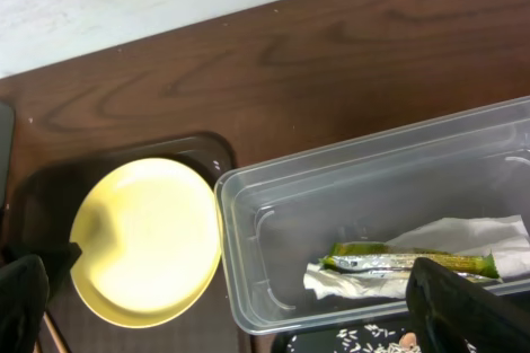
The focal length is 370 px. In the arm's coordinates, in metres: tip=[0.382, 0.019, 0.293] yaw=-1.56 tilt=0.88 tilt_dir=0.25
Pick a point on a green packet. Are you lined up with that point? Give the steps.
Green packet: at (354, 258)
Where the gripper would land if it went straight down: (303, 311)
Offset right in the picture ≈ 0.050 m
Offset up in the picture ≈ 0.043 m
Picture right, in the arm's axes = (cos(yaw), sin(yaw)) = (cos(-1.56), sin(-1.56)) = (0.011, -1.000)
Picture up, in the arm's axes = (-sin(yaw), cos(yaw)) = (1.000, 0.011)
Move = offset right × picture right + offset up × picture up = 0.050 × (0.011, -1.000) + 0.043 × (1.000, 0.011) = (0.044, -0.050) m
New position = tip + move = (0.382, 0.019) + (0.044, -0.050) = (0.426, -0.031) m
Distance to move = √(0.044² + (-0.050)²) = 0.067 m
Lined up (within 0.02 m)? 0.067 ≥ 0.02, so no
